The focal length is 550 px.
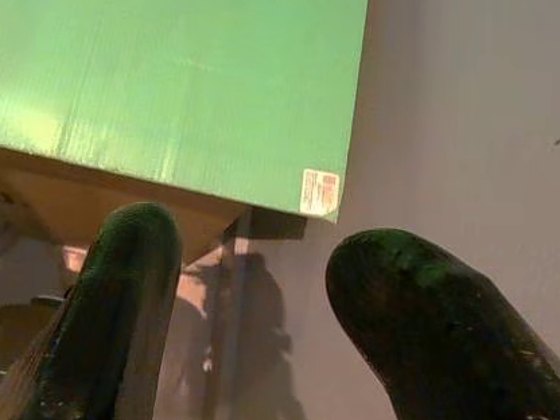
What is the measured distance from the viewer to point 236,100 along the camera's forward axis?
319 mm

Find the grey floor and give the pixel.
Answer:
(465, 62)

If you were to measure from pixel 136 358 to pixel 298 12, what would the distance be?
12.28 inches

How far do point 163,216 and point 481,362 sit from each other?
5.6cm

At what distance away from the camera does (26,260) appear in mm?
660

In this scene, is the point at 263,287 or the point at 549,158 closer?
the point at 549,158

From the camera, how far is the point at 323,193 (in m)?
0.32

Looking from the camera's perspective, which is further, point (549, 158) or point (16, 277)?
point (16, 277)

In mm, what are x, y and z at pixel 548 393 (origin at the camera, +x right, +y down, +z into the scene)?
(29, 20, 63)

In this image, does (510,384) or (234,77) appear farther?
(234,77)

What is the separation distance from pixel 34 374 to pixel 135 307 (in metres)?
0.01

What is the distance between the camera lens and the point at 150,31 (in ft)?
1.03

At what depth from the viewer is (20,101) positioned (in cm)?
28.4

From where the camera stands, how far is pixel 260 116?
32.0cm

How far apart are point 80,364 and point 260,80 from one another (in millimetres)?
283

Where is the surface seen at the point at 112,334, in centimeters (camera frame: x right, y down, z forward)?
(-2.0, 1.5, 6.2)

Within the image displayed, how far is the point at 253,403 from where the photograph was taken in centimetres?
57.5

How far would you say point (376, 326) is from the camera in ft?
0.29
